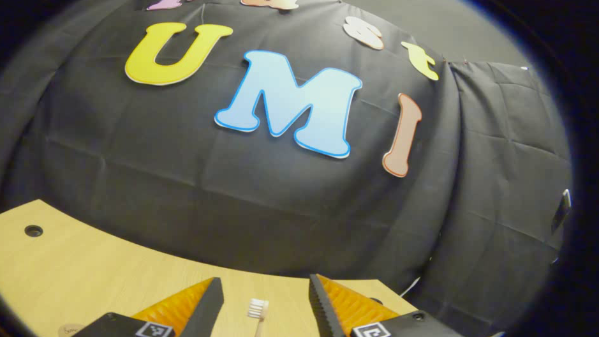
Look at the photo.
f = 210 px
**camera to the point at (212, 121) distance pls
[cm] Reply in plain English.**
The depth of the point at (212, 121) is 54.7 cm.

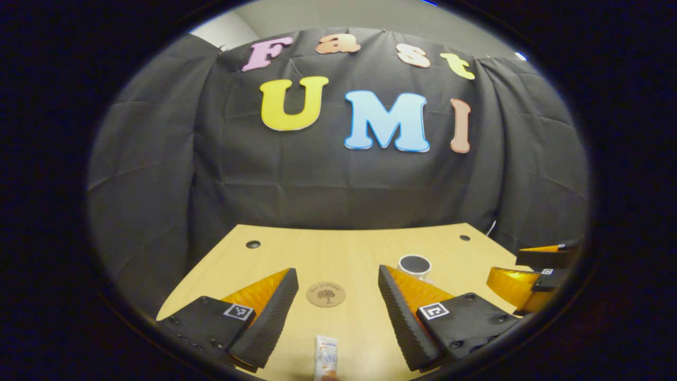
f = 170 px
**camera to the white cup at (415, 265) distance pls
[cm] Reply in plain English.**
The depth of the white cup at (415, 265) is 34.8 cm.

